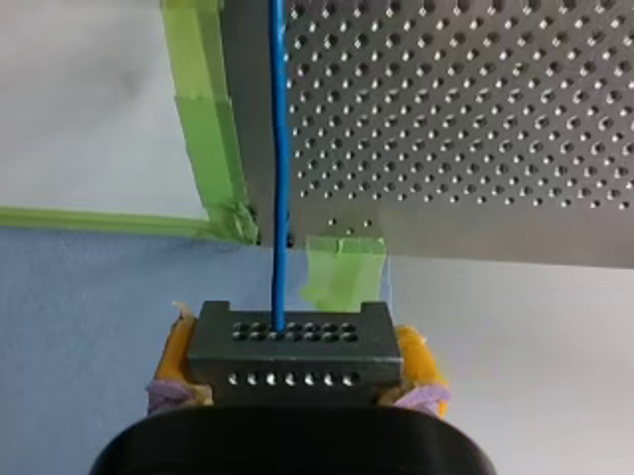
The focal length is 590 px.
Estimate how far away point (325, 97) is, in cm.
42.3
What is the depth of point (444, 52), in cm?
38.6
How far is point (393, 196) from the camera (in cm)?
47.8
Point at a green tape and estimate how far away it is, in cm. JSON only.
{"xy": [345, 258], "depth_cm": 54.0}
